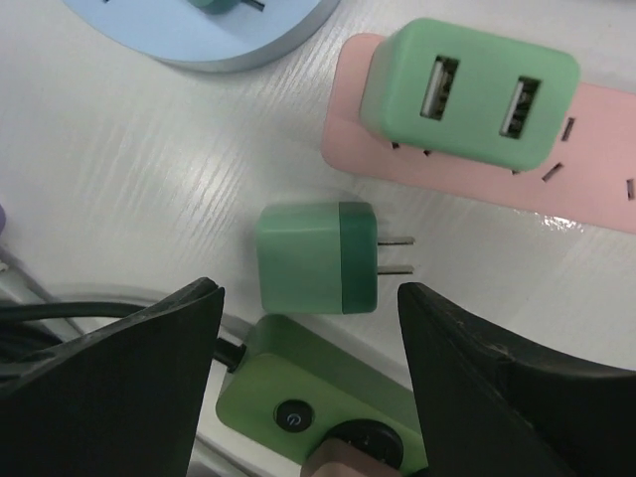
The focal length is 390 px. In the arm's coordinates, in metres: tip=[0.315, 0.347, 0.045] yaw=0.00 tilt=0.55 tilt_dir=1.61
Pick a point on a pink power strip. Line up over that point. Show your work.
Pink power strip: pixel (583, 184)
Going straight down, the gripper lands at: (308, 284)
Gap right in the picture ≈ 0.094 m
Gap up in the picture ≈ 0.041 m
Picture right, in the arm's axes = (cos(yaw), sin(yaw)) = (cos(0.00), sin(0.00)) = (1.000, 0.000)
Picture up, in the arm's axes = (-sin(yaw), cos(yaw)) = (0.000, 1.000)
Move = gap right × picture right + gap up × picture up = 0.094 × (1.000, 0.000) + 0.041 × (0.000, 1.000) = (0.094, 0.041) m
Target = tip + move = (0.315, 0.347) + (0.094, 0.041) = (0.409, 0.388) m
Distance to move = √(0.094² + 0.041²) = 0.103 m
Lined up already (within 0.02 m)? 0.103 ≥ 0.02, so no
